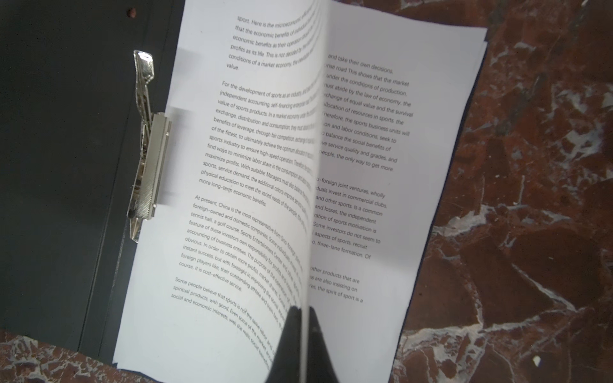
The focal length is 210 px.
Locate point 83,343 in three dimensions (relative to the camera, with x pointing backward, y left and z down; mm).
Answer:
(-184, 183, 120)

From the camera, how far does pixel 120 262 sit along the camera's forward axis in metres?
0.179

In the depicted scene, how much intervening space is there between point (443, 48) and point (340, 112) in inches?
3.26

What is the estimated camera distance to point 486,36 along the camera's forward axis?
6.25 inches

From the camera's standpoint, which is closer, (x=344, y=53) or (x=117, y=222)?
(x=344, y=53)

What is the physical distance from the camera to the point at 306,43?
0.523 ft

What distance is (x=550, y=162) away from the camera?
0.524 ft

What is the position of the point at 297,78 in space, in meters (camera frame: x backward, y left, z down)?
(-0.162, 0.000, -0.081)

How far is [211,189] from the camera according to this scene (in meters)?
0.169

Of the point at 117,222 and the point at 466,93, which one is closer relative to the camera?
the point at 466,93

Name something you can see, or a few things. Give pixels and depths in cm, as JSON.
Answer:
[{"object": "top sheet", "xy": [232, 232], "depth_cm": 17.1}]

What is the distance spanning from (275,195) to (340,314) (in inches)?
3.97

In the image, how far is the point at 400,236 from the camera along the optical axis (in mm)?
163

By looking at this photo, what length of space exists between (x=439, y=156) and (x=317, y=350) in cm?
15.1

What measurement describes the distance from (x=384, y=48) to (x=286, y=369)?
0.606ft

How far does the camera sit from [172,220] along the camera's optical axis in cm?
17.2

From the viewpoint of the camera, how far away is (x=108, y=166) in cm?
17.7
